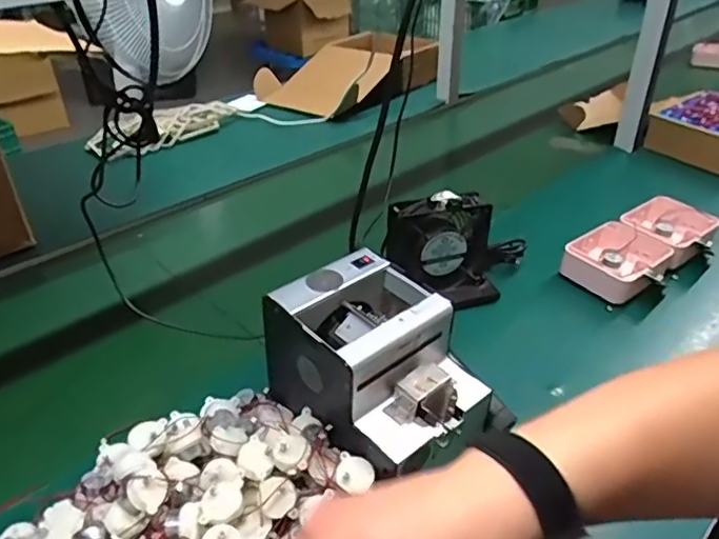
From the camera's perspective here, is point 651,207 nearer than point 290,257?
No

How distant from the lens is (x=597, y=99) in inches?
52.83

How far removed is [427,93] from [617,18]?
81.9 centimetres

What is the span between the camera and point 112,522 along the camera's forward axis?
0.464m

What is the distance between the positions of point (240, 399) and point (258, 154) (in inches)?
28.24

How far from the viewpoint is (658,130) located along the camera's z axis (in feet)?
3.494

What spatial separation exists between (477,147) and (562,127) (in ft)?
0.581

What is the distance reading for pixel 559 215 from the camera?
1.231 metres

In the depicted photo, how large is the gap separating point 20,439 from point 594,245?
2.388 feet

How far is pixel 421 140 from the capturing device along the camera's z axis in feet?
4.735

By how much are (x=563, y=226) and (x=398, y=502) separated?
105.8cm

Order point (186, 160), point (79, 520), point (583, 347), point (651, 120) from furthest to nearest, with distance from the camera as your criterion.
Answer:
point (186, 160), point (651, 120), point (583, 347), point (79, 520)

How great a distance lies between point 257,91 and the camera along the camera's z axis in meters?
1.438

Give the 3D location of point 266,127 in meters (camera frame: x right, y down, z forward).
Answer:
(-0.198, -0.303, 1.270)

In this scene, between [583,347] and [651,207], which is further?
[651,207]

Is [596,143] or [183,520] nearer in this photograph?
[183,520]

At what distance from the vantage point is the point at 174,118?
1258mm

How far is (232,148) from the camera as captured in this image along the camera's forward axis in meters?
1.227

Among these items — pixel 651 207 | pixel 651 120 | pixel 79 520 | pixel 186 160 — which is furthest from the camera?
pixel 186 160

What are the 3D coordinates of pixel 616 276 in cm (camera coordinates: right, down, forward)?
(32.9, 0.9, 76.3)

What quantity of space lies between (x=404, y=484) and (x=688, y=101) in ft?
3.565

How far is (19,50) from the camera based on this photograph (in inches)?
30.28

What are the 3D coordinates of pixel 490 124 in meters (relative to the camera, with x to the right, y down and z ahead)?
(0.306, -0.340, 1.396)
